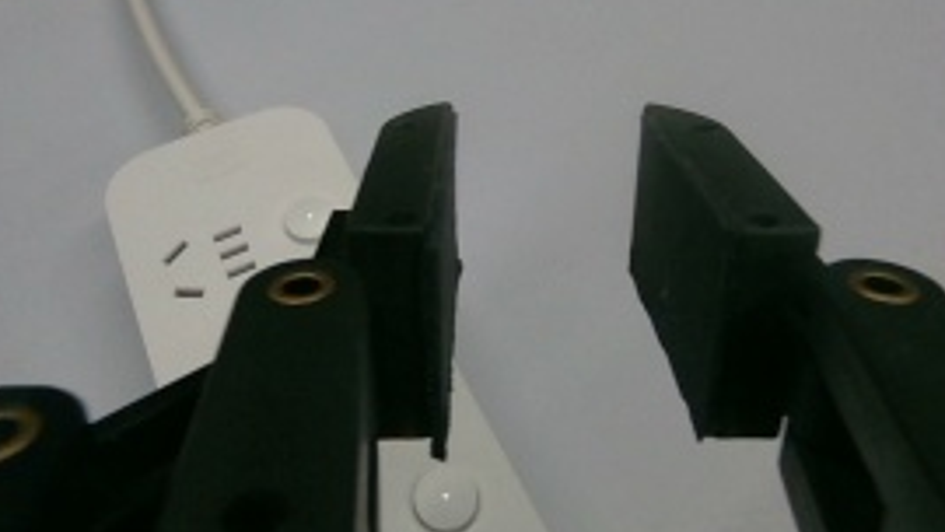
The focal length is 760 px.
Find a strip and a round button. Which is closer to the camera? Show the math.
Strip: pixel (211, 243), depth ≈ 20.4 cm
Round button: pixel (446, 502), depth ≈ 16.4 cm
Depths: 16.4 < 20.4
Closer: round button
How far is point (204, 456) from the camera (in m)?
0.056
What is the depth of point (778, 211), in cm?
8.1
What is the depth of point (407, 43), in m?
0.306
